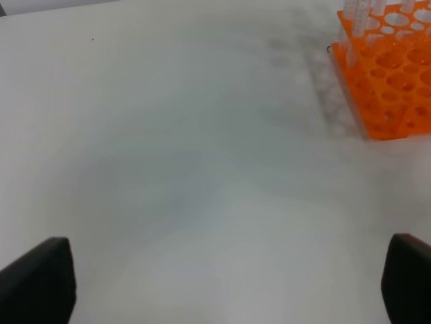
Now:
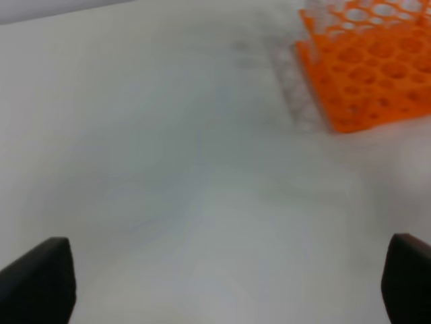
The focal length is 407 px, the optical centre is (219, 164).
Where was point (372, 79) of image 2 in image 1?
[410, 86]
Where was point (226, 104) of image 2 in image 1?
[258, 104]
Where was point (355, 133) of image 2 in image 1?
[389, 140]
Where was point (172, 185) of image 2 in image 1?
[200, 182]
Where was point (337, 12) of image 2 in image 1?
[376, 15]
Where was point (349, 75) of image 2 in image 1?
[387, 81]
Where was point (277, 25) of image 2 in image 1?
[315, 26]
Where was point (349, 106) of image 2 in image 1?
[385, 113]
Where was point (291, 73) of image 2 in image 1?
[326, 75]
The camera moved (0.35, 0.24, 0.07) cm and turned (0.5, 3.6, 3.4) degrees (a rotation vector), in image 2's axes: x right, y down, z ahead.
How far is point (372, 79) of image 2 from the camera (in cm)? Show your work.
In image 1: (410, 86)
Lens distortion: small
With the camera's turn undone = (410, 86) rotated by (-0.5, -3.6, -3.4) degrees = (375, 82)
Parallax in x = 375 - 372 = 3 px, too small to triangulate
Depth by eye ≈ 42.3 cm
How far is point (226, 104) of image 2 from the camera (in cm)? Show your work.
In image 1: (258, 104)
Lens distortion: small
With the camera's turn undone = (258, 104) rotated by (-0.5, -3.6, -3.4) degrees = (229, 106)
Parallax in x = 229 - 226 = 3 px, too small to triangulate
Depth by eye ≈ 46.7 cm
